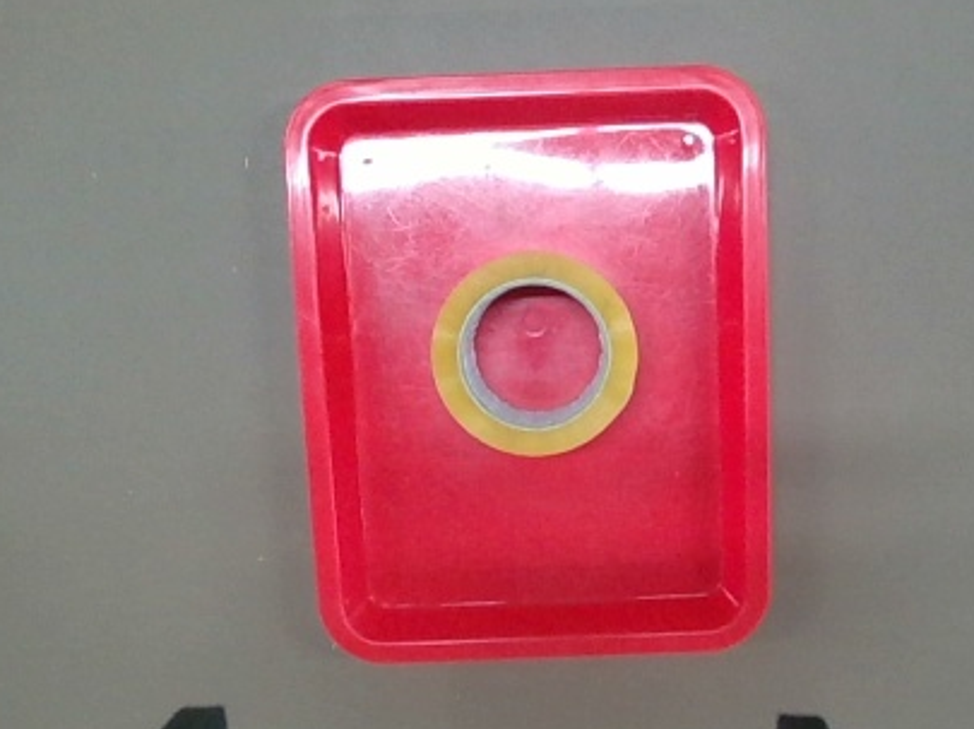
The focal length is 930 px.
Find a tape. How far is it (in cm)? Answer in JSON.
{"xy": [525, 431], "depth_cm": 50.9}
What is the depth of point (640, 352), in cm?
55.5
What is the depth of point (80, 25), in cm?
53.2
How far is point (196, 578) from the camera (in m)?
0.574
